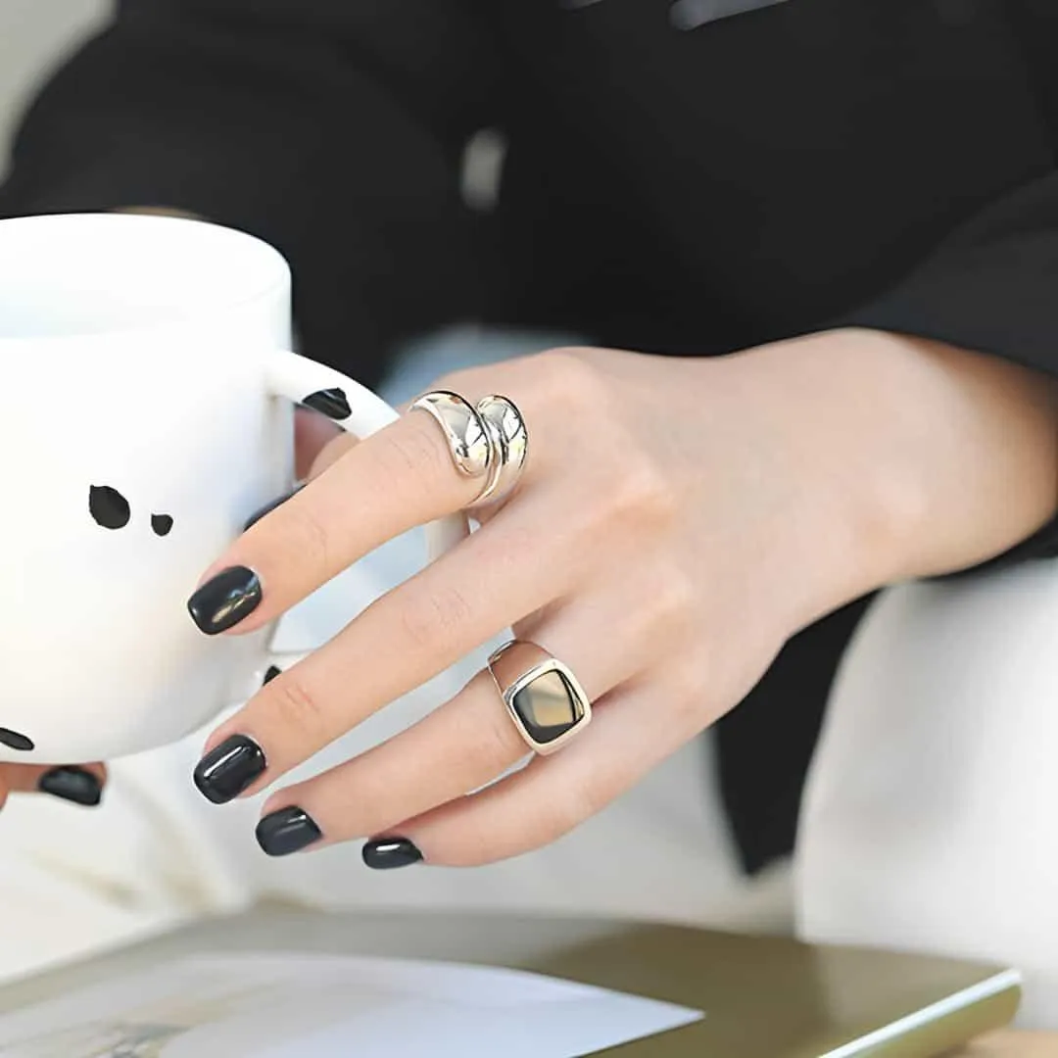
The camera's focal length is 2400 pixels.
Operator: how far the silver ring setting @ column 540, row 696 from the point at column 1003, row 885
Give it in centimeters.
Robot: approximately 10.2 cm
Operator: what depth is the silver ring setting @ column 540, row 696 at
Give it in centimeters.
Robot: approximately 40.9 cm
Operator: In this photo, does the silver wide band ring @ column 481, row 440 lie less than 20 cm from the point the shot was taken from? Reply YES or NO.
Robot: NO
Operator: The point at column 87, row 485 — depth in centimeters?
Robot: approximately 37.1 cm
